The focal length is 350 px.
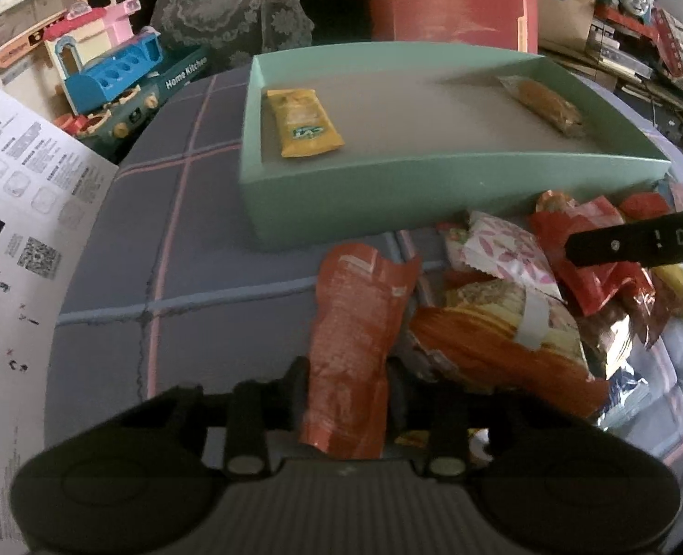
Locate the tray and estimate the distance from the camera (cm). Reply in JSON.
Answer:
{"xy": [388, 194], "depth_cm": 19.7}

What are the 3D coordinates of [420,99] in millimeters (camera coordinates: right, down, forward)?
(85, -195, 331)

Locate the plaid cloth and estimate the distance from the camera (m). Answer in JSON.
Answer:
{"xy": [180, 244], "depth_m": 0.225}

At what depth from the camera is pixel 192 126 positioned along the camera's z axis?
334 millimetres

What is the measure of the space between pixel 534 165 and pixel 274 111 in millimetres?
241

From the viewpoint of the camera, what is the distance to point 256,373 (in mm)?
169

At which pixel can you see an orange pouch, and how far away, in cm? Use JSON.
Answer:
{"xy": [355, 336], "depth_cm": 15.6}

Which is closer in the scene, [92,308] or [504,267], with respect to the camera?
[504,267]

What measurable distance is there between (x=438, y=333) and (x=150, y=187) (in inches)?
10.76

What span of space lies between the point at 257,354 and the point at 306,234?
80 mm

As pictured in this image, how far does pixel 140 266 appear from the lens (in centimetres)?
21.5

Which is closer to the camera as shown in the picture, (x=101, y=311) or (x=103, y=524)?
(x=103, y=524)

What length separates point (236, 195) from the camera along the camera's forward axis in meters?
0.25

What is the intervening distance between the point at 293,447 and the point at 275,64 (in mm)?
361

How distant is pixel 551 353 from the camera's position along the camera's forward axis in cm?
11.8

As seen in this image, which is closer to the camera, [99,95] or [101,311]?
[101,311]

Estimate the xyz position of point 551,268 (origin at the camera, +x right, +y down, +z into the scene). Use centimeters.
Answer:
(11.3, -0.5, 16.1)

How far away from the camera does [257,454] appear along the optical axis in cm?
6.4

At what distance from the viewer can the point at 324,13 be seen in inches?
26.23

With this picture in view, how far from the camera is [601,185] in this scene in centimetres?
21.5
